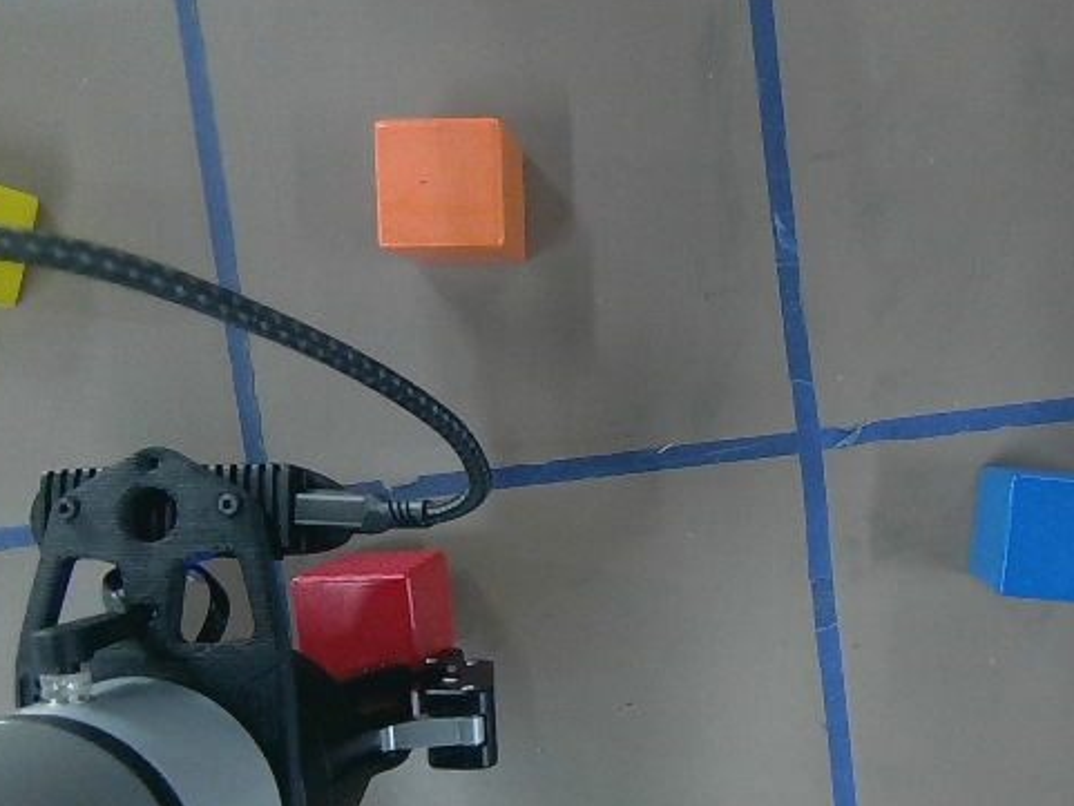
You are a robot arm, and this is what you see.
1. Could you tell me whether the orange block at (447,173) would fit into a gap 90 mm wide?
Yes.
